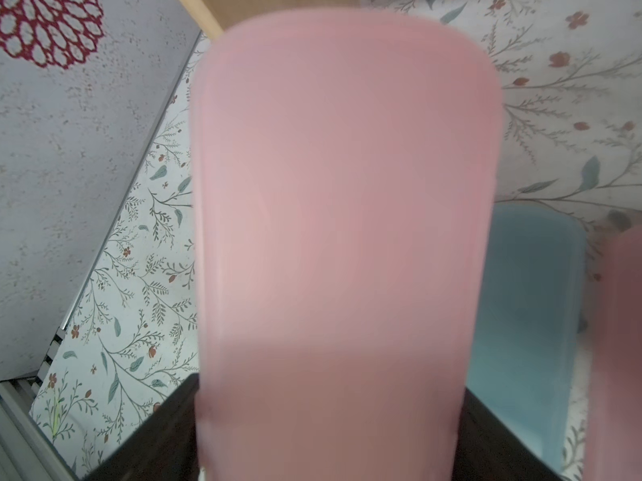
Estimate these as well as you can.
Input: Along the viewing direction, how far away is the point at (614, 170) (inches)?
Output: Depth: 8.0 in.
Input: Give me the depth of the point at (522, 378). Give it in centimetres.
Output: 19.1 cm or so.
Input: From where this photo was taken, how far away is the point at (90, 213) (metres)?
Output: The depth is 0.451 m.
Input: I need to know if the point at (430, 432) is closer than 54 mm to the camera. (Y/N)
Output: N.
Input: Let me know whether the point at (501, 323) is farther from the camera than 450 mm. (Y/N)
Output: N.
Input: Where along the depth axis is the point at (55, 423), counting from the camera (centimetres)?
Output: 34.3 cm, roughly.
